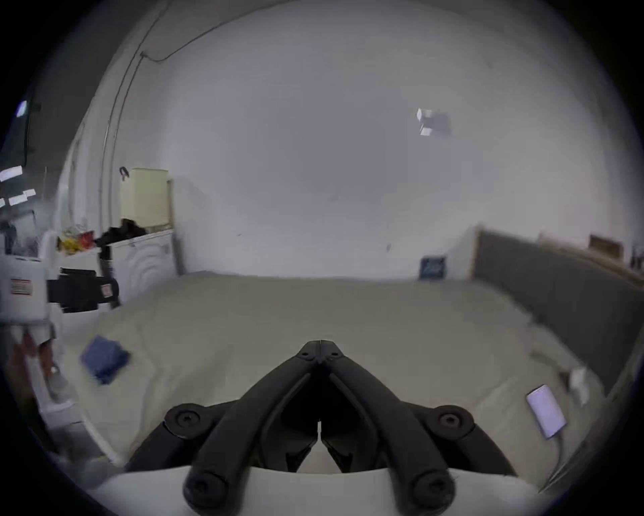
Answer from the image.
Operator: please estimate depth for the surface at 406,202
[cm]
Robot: The surface at 406,202 sits about 105.3 cm away.
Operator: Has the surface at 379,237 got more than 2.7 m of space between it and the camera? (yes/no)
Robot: No
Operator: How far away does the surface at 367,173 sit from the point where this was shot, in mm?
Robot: Looks like 1050 mm.
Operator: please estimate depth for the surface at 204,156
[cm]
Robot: Its depth is about 113.5 cm.
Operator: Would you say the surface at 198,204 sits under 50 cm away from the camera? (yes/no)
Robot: No
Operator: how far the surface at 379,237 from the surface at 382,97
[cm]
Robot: approx 96.0 cm
